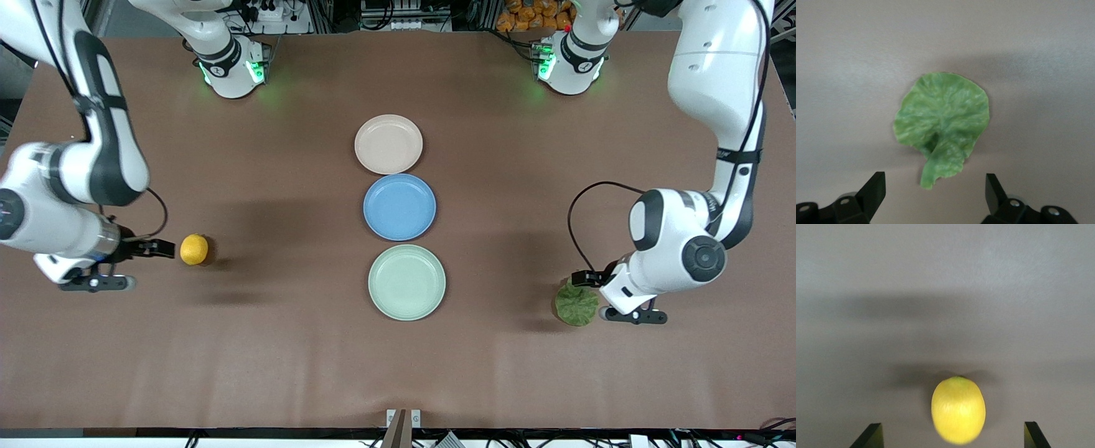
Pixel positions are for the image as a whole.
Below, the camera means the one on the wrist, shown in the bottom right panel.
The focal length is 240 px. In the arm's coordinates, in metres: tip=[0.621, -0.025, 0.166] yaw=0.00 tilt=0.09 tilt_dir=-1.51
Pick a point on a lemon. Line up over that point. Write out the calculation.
Lemon: at (958, 411)
Going straight down, the gripper lands at: (960, 357)
Error right in the image ≈ -0.001 m
Error up in the image ≈ -0.042 m
Image right, in the arm's axes = (cos(yaw), sin(yaw)) = (cos(0.00), sin(0.00)) = (1.000, 0.000)
Image up, in the arm's axes = (-sin(yaw), cos(yaw)) = (0.000, 1.000)
Move = error right · image right + error up · image up = -0.001 · (1.000, 0.000) + (-0.042) · (0.000, 1.000) = (-0.001, -0.042) m
Target = tip + move = (0.621, -0.025) + (-0.001, -0.042) = (0.620, -0.067) m
Length of the move = √((-0.001)² + (-0.042)²) = 0.042 m
Lined up before moving (within 0.02 m)? 0.042 ≥ 0.02, so no
